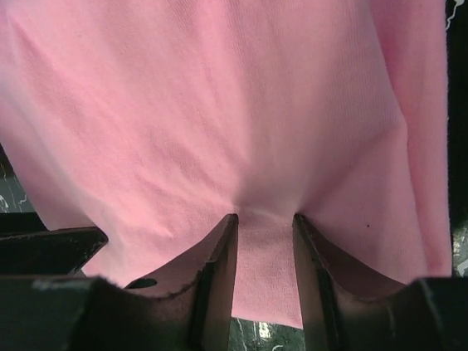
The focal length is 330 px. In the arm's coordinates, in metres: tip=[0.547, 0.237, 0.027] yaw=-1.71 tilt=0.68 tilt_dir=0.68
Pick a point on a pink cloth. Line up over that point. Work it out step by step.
Pink cloth: at (170, 104)
Going straight down, the gripper lands at: (265, 220)
Gap right in the image ~ -0.041 m
Gap up in the image ~ 0.051 m
Image right, in the arm's axes = (cos(yaw), sin(yaw)) = (cos(-1.71), sin(-1.71)) = (-0.139, -0.990)
Image up, in the arm's axes = (-sin(yaw), cos(yaw)) = (0.990, -0.139)
Move = gap right * image right + gap up * image up = -0.041 * (-0.139, -0.990) + 0.051 * (0.990, -0.139) = (0.056, 0.034) m
Target = tip + move = (0.547, 0.237) + (0.056, 0.034) = (0.603, 0.271) m
Length of the move = sqrt(0.056**2 + 0.034**2) = 0.066 m
Already lined up (within 0.02 m)? 0.066 >= 0.02, so no
